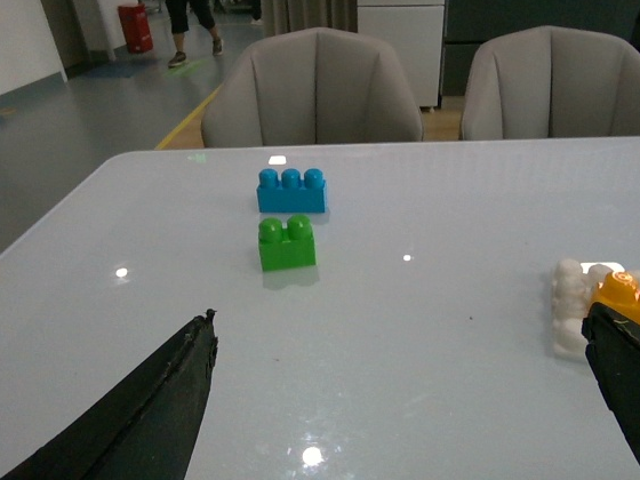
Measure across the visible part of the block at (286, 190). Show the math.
True size ≈ 9.6 cm
Endpoints: (257, 190), (326, 190)
Size in pixels = 326 − 257 = 69 px
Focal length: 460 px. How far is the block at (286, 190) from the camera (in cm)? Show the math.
Distance = focal length × true size / size in pixels = 460 × 9.6 / 69 = 64.0 cm
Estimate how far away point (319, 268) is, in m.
0.539
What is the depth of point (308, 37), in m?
1.071
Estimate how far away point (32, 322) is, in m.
0.478
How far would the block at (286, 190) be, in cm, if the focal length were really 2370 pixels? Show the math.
Distance = focal length × true size / size in pixels = 2370 × 9.6 / 69 = 329.7 cm
